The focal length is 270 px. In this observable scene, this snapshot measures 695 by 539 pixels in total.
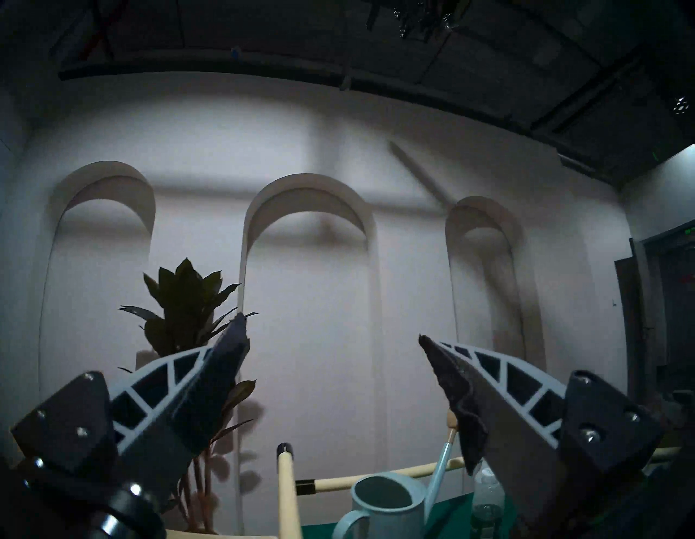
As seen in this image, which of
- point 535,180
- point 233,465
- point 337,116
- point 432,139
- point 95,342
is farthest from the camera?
point 535,180

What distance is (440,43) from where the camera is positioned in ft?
10.020

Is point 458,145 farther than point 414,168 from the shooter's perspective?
Yes

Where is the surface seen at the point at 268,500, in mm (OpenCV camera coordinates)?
(-410, 1300, 1277)

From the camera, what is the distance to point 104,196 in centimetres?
146.3

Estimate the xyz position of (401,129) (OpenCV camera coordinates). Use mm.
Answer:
(455, -1040, 1918)

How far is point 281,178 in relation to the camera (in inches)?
62.92

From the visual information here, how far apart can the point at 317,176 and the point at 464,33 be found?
3.314 metres

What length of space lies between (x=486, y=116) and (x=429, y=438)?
8.713ft

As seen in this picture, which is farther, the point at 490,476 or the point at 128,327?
the point at 128,327

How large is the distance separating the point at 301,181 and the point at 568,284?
2.290 meters

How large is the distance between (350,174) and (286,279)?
2.605 feet

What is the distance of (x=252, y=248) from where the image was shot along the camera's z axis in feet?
5.369

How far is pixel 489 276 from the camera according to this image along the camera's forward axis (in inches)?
79.19

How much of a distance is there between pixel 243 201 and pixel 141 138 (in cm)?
78.9

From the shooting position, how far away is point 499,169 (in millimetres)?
2087

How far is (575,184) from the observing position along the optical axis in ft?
8.875

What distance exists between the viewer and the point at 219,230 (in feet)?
4.642

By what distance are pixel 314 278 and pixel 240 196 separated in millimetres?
661

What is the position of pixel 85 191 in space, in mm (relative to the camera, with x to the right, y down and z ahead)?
(-1688, -500, 1436)

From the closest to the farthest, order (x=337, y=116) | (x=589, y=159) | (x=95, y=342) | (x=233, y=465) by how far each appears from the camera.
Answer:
1. (x=233, y=465)
2. (x=95, y=342)
3. (x=337, y=116)
4. (x=589, y=159)

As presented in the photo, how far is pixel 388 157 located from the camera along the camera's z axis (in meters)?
1.821

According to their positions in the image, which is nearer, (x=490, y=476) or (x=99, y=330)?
(x=490, y=476)
